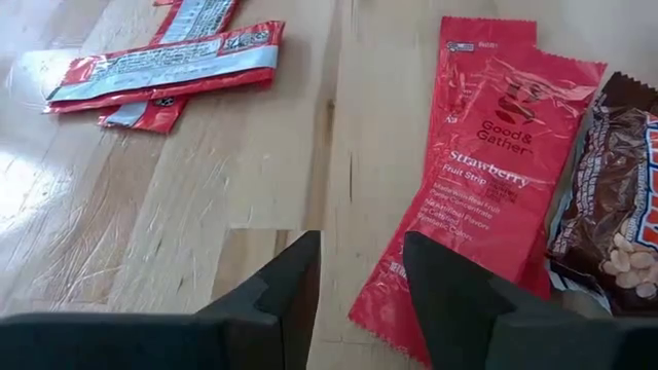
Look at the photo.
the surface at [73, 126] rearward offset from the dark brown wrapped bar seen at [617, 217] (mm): 75
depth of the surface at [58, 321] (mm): 35
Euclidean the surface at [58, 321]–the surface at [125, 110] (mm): 182
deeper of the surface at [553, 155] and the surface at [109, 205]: surface at [109, 205]
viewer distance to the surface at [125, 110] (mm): 184
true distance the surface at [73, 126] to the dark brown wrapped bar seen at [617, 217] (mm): 256
